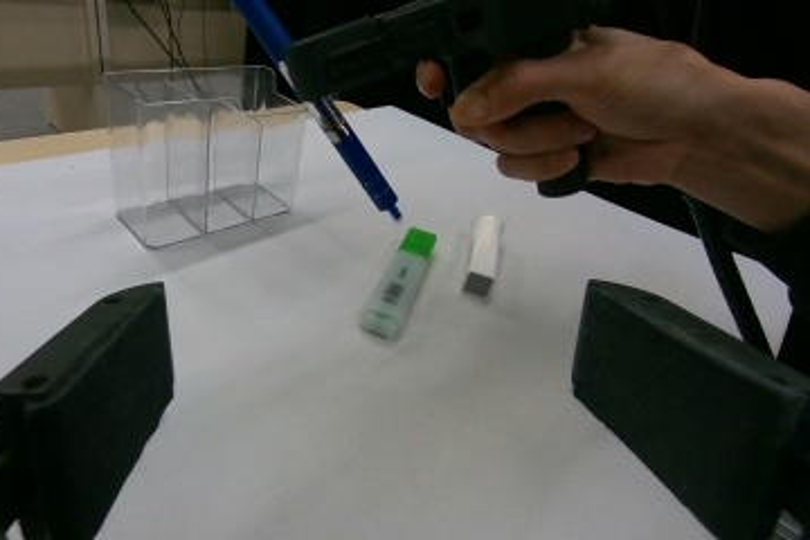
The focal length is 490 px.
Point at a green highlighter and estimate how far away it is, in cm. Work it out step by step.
Position in the image: (390, 302)
Edges: (383, 275), (416, 289)
Apparent size = √((416 − 383)² + (289 − 275)²) = 36 px
True size ≈ 2.3 cm
Depth = focal length × true size ÷ apparent size = 490 × 2.3 ÷ 36 = 31.3 cm
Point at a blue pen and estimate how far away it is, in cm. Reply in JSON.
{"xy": [271, 32], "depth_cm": 20.4}
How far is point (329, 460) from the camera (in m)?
0.224
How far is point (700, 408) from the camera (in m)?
0.072
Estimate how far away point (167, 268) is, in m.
0.318
